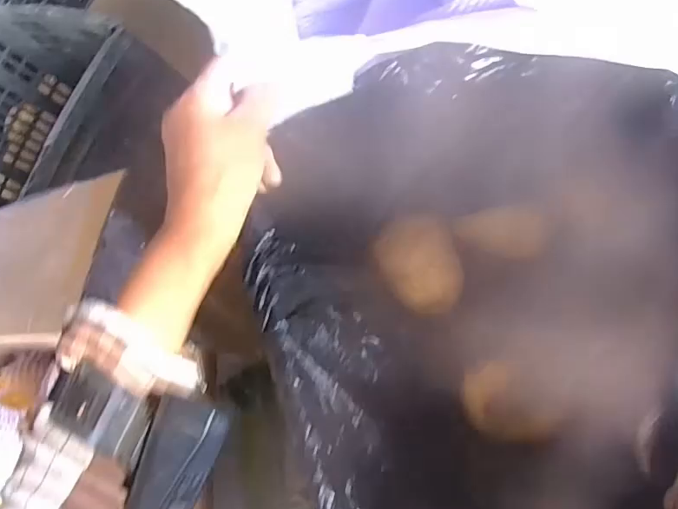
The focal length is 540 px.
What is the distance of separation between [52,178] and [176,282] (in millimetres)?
392

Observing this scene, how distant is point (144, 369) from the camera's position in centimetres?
25.3

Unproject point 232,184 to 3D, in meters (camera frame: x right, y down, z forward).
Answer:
(-0.059, -0.039, 0.291)

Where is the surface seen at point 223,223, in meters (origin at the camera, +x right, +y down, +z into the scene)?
(-0.064, -0.018, 0.291)

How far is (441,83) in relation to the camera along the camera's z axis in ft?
1.368

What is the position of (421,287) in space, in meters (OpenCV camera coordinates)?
(0.083, 0.034, 0.533)

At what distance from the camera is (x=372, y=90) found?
16.05 inches

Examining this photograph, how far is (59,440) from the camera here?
0.733 ft

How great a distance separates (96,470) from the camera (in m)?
0.225

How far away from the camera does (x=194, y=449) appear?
0.760ft

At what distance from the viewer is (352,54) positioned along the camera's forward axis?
0.406 m

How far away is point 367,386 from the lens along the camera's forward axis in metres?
0.432

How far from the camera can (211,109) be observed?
0.286 meters
